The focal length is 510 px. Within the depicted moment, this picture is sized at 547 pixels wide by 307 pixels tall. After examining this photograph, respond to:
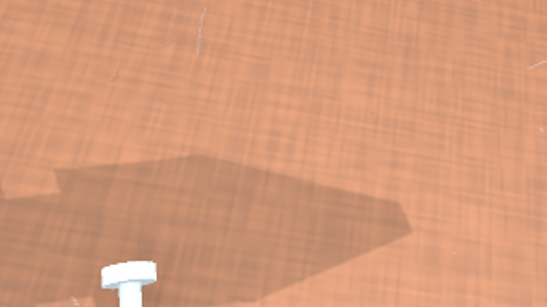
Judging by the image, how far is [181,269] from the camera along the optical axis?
0.131 metres

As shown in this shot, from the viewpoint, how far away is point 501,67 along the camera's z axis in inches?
6.18

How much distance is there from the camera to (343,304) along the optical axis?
0.129 metres

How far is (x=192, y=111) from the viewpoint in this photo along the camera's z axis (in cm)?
14.8

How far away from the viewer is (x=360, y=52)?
0.515ft

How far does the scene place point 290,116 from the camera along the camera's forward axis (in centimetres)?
14.8
